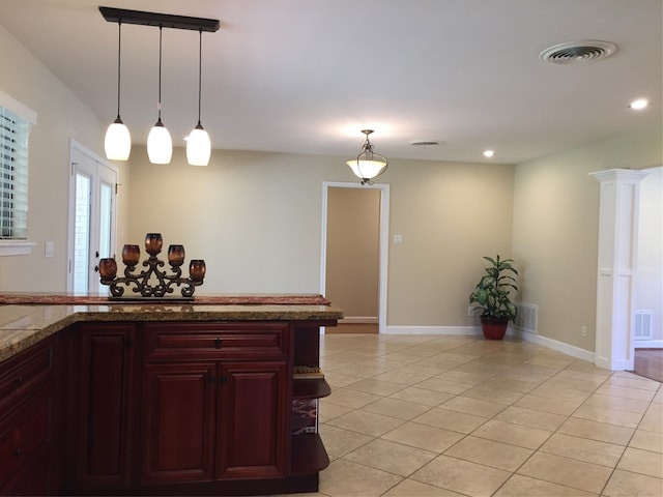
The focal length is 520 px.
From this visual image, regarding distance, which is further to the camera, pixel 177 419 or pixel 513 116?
pixel 513 116

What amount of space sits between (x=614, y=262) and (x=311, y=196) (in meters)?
3.63

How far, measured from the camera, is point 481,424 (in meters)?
3.60

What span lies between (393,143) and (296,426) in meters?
3.99

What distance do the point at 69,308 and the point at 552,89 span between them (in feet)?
11.3

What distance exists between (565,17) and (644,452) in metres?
2.57

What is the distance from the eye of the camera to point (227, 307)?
2482 millimetres

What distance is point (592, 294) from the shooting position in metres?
5.64

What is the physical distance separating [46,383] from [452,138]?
15.3ft

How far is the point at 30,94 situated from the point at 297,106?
198 centimetres

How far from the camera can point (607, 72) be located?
3398mm

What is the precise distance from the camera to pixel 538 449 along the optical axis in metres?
3.15

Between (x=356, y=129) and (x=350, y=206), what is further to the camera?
(x=350, y=206)

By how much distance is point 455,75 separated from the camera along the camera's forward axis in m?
3.52

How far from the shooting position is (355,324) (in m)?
7.97

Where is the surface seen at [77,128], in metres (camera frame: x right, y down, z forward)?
(-2.14, -1.01, 4.36)

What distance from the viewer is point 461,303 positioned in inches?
285

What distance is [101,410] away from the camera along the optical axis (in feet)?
7.48

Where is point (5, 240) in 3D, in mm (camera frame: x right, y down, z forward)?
(-1865, -44, 2965)

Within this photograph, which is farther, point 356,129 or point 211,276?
point 211,276

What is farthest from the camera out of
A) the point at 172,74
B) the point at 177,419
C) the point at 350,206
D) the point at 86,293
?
the point at 350,206

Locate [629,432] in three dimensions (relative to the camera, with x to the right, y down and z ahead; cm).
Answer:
(201, 124, 350)

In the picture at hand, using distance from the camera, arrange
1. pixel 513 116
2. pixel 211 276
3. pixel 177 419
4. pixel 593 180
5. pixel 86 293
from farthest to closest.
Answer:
pixel 211 276, pixel 593 180, pixel 513 116, pixel 86 293, pixel 177 419
